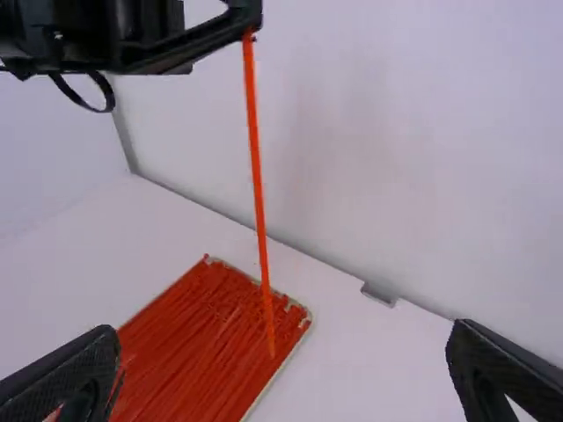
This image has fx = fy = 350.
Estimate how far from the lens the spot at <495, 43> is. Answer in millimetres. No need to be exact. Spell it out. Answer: Three hundred ninety-three millimetres.
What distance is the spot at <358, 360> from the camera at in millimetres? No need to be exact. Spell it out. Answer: Five hundred forty-four millimetres.
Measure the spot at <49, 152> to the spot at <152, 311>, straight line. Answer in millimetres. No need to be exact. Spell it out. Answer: Four hundred fifty-nine millimetres.
